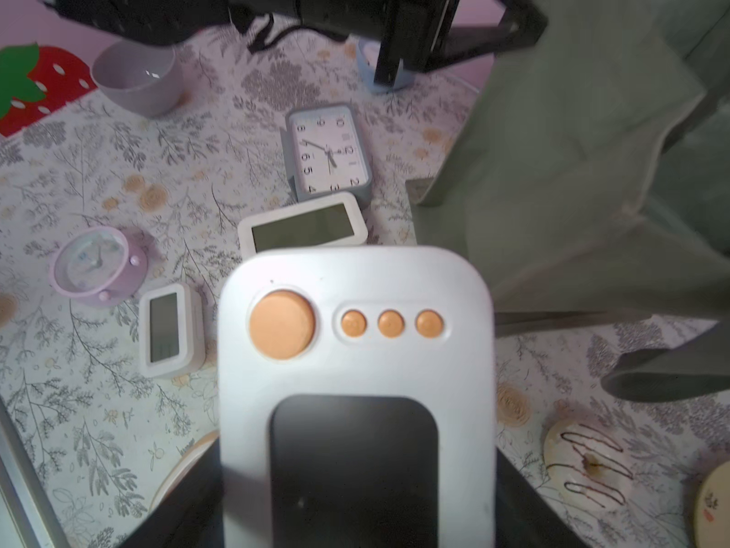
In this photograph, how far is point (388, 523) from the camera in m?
0.069

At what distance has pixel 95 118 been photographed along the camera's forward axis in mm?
454

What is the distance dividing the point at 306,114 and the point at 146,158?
24.1 cm

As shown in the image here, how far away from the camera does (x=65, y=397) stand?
30.8 cm

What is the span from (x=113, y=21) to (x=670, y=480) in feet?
1.824

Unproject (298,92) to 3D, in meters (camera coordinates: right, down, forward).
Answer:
(-0.110, -0.278, 0.495)

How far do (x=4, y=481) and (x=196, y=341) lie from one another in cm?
20.3

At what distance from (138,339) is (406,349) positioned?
1.117 feet

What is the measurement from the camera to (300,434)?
70mm

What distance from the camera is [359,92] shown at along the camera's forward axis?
0.499 m

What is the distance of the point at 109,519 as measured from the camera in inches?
10.73

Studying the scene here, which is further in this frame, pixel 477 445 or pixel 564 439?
pixel 564 439

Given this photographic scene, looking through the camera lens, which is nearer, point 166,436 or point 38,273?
point 166,436

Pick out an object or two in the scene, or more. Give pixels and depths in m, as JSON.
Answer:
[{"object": "alarm clock", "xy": [357, 332], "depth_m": 0.068}]

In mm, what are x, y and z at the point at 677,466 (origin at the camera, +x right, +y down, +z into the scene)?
(305, 175, 314)

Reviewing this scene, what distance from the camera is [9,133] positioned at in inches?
18.90

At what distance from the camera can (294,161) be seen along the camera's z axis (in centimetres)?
38.3

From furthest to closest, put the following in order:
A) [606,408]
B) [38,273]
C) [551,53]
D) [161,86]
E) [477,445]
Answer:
[161,86] > [38,273] > [606,408] > [551,53] > [477,445]
